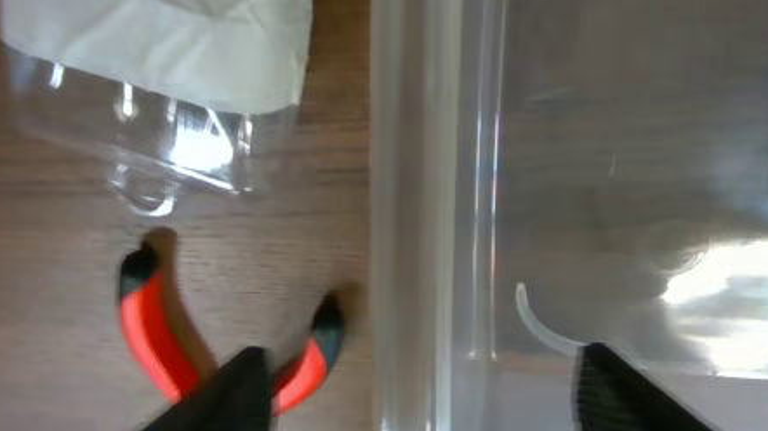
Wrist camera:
Still short of the container located at (680,42) after the jaws advance 1.9 inches straight ahead? (yes/no)
=> Yes
Is the container located at (680,42) located at the right of the gripper, in this picture? (yes/no)
=> Yes
Which way, up or down in its own camera frame, should the end effector shift to point directly at the container located at (680,42)?
=> Up
